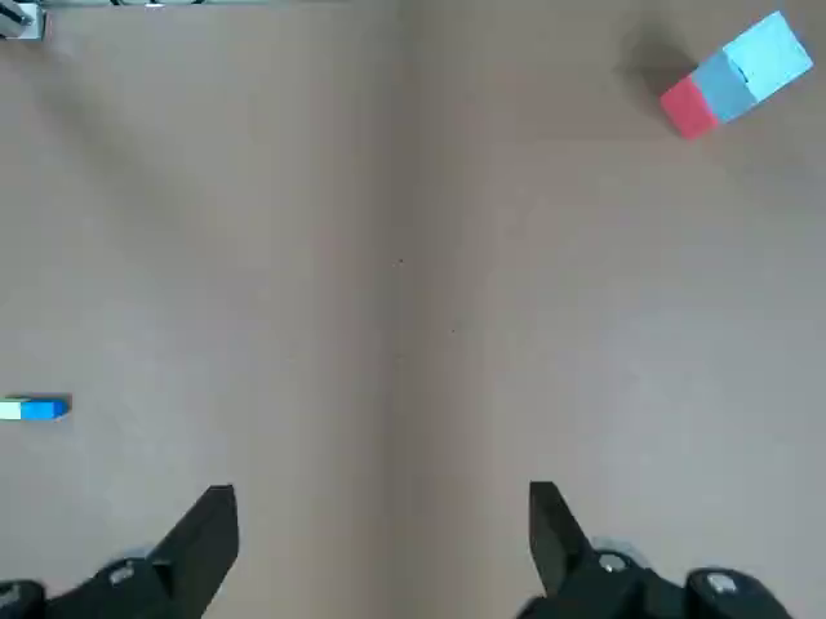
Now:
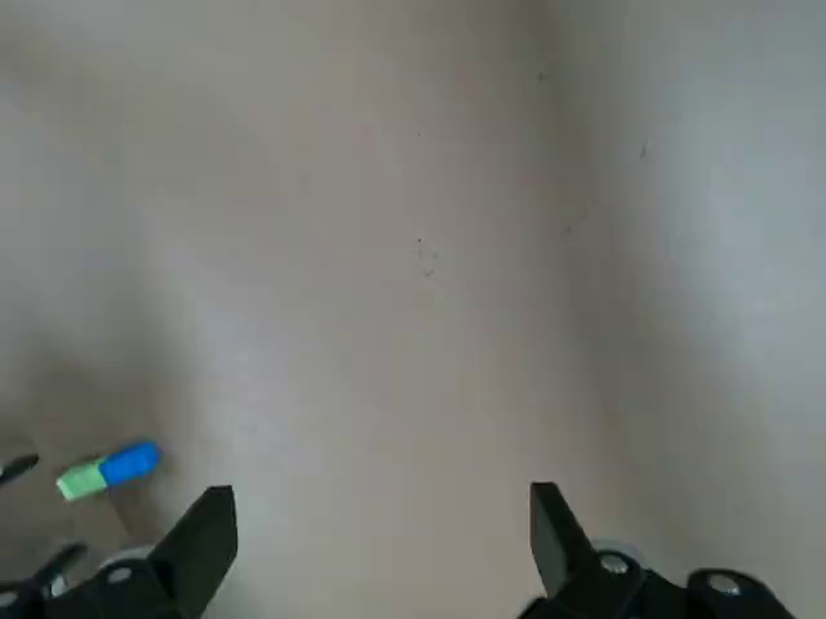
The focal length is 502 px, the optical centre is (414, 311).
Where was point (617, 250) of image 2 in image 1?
[410, 389]
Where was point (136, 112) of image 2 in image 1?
[153, 189]
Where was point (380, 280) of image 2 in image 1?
[255, 346]
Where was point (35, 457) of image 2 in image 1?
out of view
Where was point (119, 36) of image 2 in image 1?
[164, 146]
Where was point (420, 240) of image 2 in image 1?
[289, 332]
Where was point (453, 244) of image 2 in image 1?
[309, 343]
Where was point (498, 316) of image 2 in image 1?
[320, 400]
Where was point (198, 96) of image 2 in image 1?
[193, 194]
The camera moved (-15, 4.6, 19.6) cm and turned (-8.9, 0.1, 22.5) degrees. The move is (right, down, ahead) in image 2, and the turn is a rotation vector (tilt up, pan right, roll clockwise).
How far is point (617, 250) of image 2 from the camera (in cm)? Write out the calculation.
Same point in image 1: (410, 389)
Lens distortion: small
With the camera's turn undone = (410, 389) rotated by (8.9, -0.1, -22.5) degrees = (424, 308)
Shift in x = 424 − 617 = -193 px
Pixels from centre = 424 − 414 = 10 px
Depth = (focal length × move right − pixels from centre × move ahead) / shift = (502 × (-15) − 10 × 19.6) / (-193) = (-7530 − 196) / (-193) = -7726 / (-193) = 40.0 cm
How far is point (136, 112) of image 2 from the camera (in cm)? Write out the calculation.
Same point in image 1: (153, 189)
Lens distortion: small
With the camera's turn undone = (153, 189) rotated by (8.9, -0.1, -22.5) degrees = (100, 221)
Shift in y = 221 − 112 = 109 px
Pixels from centre = 221 − 311 = -90 px
Depth = (focal length × move down − pixels from centre × move ahead) / shift = (502 × 4.6 − (-90) × 19.6) / 109 = (2309.2 − (-1764)) / 109 = 4073.2 / 109 = 37.4 cm
